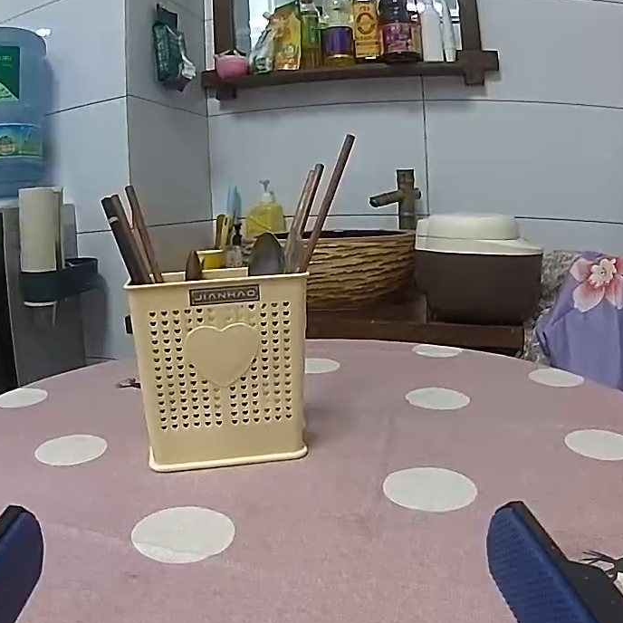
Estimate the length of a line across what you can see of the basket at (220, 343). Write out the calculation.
Physical span ~ 13.2 cm
Edges: (137, 375), (303, 360)
Apparent span = sqrt((303 - 137)**2 + (375 - 360)**2) = 167 px
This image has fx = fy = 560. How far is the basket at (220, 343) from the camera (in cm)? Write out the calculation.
Distance from the camera = focal length * physical span / apparent span = 560 * 13.2 / 167 = 44.3 cm
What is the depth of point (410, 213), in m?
1.283
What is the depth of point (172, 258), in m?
1.340
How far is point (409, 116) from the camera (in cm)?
129.2
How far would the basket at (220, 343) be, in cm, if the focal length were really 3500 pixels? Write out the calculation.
Distance from the camera = focal length * physical span / apparent span = 3500 * 13.2 / 167 = 276.6 cm
